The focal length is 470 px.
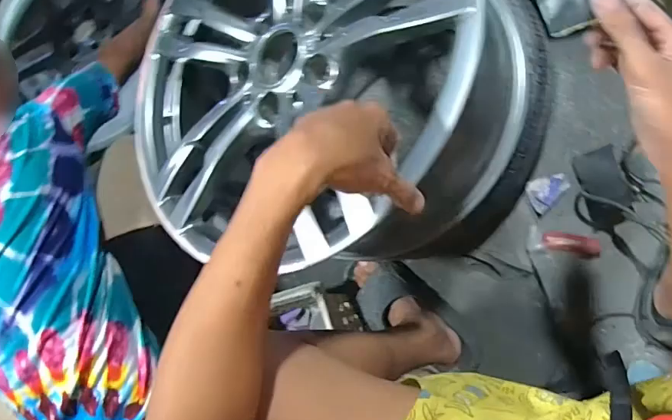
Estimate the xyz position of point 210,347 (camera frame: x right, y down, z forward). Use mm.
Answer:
(-84, 82, 286)

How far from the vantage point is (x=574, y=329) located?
63.3cm

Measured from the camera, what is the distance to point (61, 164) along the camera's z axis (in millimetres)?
638

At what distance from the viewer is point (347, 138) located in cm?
31.9

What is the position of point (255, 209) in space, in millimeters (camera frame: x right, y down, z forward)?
(-51, -1, 300)

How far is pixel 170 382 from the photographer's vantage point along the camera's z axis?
0.937ft

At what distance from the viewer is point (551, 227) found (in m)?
0.663

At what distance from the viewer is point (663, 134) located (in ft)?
0.831

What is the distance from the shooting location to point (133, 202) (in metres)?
0.767

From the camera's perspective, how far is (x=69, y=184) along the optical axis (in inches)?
25.26

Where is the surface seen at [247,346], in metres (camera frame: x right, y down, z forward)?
(-0.061, 0.087, 0.302)

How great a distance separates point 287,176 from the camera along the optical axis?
0.981ft
